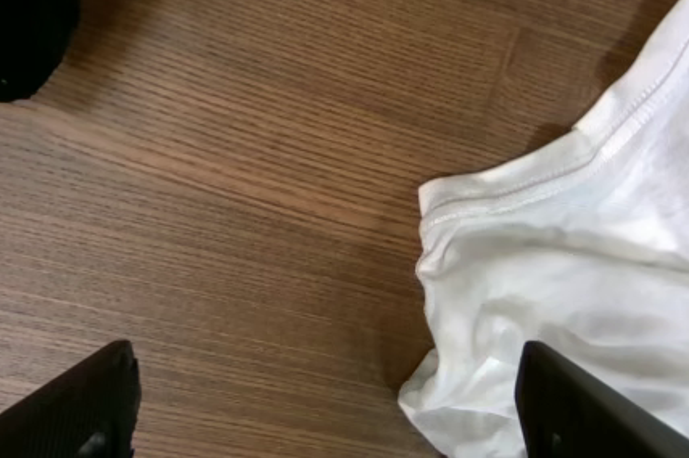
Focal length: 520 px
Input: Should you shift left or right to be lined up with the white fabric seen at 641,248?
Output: right
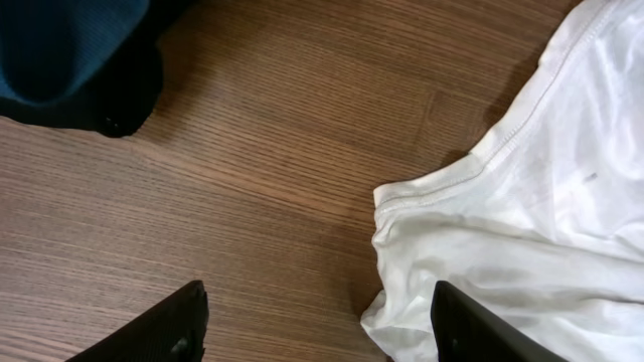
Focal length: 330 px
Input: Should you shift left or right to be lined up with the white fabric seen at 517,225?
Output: right
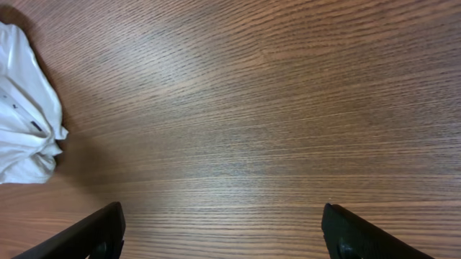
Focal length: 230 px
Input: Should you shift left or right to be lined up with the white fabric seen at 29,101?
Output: left
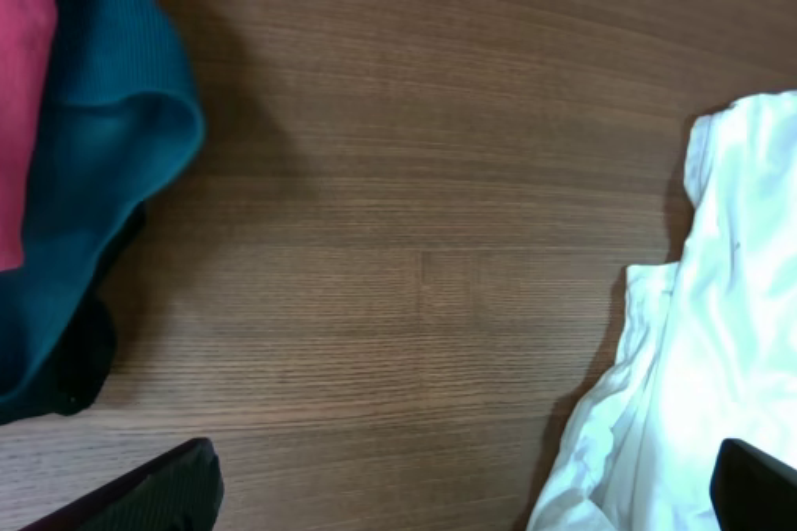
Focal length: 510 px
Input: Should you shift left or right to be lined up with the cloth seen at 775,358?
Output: right
